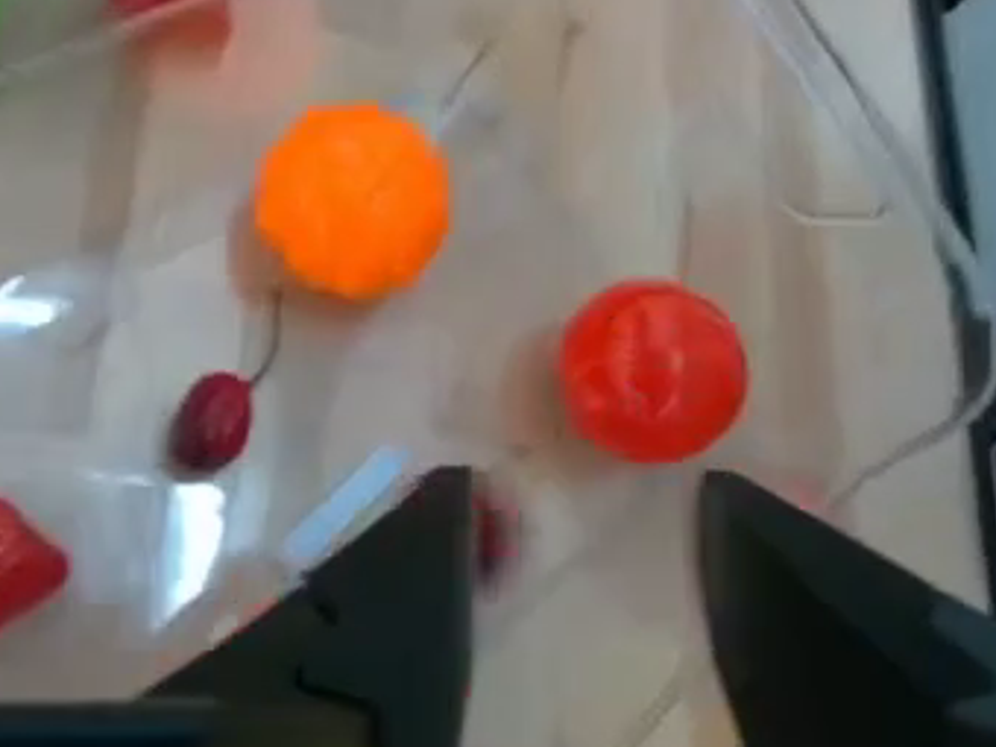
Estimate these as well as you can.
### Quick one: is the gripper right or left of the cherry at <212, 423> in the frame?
Right

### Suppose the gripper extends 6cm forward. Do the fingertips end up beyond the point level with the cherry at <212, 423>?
No

